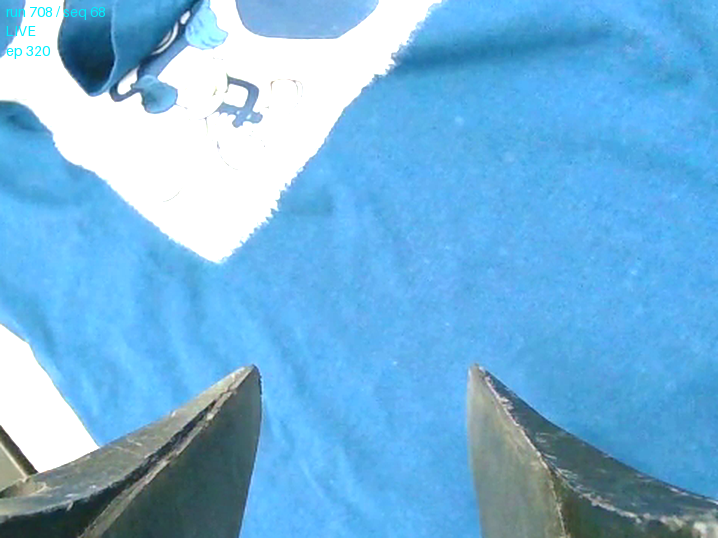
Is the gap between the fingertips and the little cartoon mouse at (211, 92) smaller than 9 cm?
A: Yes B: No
B

